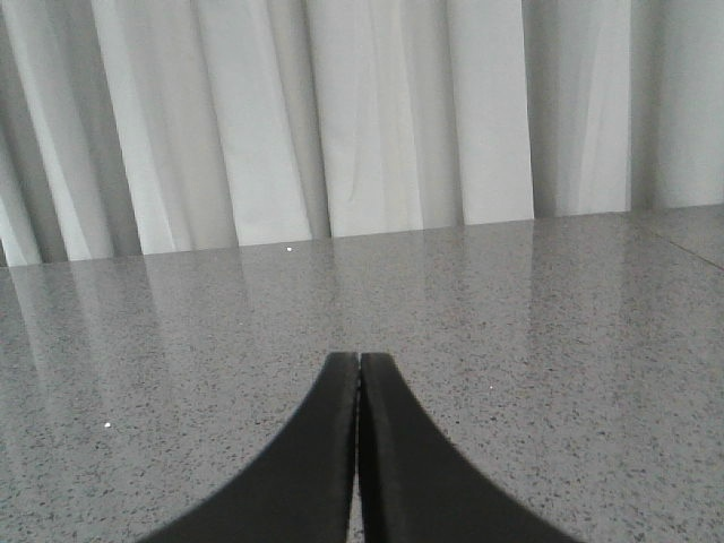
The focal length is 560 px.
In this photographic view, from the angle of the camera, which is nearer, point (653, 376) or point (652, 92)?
point (653, 376)

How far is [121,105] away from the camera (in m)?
0.709

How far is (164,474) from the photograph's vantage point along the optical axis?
1.053 ft

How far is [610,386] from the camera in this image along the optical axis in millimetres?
364

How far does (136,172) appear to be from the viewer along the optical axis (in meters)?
0.736

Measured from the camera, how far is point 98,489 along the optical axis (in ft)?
1.031

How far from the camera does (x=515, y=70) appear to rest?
71.2 cm

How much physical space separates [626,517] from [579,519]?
2.1 centimetres

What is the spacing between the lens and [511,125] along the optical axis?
2.406 feet

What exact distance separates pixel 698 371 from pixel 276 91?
557mm

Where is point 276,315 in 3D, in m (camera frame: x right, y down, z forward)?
(-0.077, 0.053, 0.526)

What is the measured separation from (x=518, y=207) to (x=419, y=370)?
42.8 cm

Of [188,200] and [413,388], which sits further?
[188,200]

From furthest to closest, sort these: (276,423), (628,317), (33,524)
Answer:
(628,317), (276,423), (33,524)

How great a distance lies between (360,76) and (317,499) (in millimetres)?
694

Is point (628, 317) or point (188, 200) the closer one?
point (628, 317)

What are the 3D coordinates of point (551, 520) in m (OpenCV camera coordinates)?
(0.090, 0.122, 0.262)

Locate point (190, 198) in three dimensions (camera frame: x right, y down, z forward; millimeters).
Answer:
(-231, -83, 771)

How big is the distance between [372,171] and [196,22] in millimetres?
293

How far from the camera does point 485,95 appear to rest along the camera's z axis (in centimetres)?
72.3

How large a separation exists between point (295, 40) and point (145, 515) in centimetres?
59.7

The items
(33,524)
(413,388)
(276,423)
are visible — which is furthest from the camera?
(413,388)

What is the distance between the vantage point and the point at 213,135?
0.754 meters
